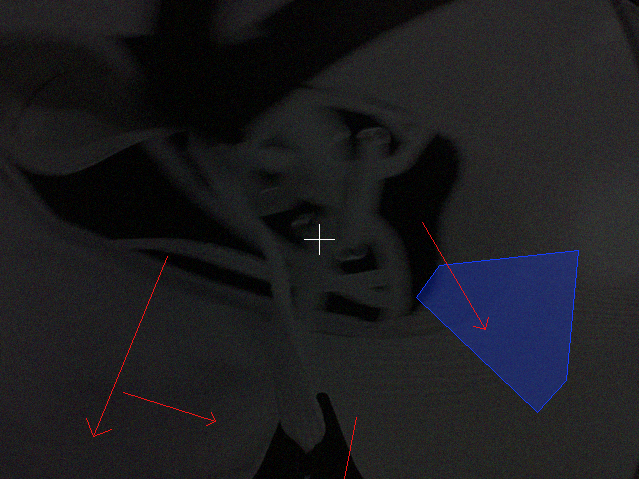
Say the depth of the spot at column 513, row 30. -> Approximately 8.1 inches
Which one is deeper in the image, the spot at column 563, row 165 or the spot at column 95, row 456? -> The spot at column 563, row 165
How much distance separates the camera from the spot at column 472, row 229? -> Approximately 6.6 inches
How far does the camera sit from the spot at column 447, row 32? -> Approximately 7.6 inches
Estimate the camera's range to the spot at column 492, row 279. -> Approximately 6.7 inches
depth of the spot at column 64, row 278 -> Approximately 5.7 inches
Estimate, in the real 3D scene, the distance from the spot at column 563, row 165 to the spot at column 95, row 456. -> Approximately 13.8 inches
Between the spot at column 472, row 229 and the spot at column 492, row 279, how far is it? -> Approximately 1.2 inches
